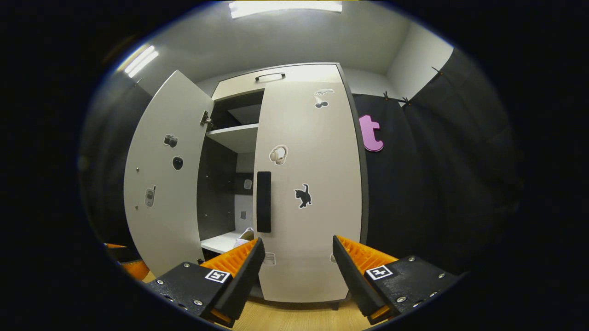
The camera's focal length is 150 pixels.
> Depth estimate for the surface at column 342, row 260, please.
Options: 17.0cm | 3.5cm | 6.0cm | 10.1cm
10.1cm
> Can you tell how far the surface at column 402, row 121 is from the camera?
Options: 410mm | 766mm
766mm
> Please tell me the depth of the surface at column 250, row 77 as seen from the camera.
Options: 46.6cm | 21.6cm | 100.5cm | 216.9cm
46.6cm
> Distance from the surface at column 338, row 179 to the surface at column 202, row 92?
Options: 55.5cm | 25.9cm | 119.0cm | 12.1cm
55.5cm
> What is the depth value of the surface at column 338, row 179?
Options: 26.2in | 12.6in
12.6in
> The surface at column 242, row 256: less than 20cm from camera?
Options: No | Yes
Yes
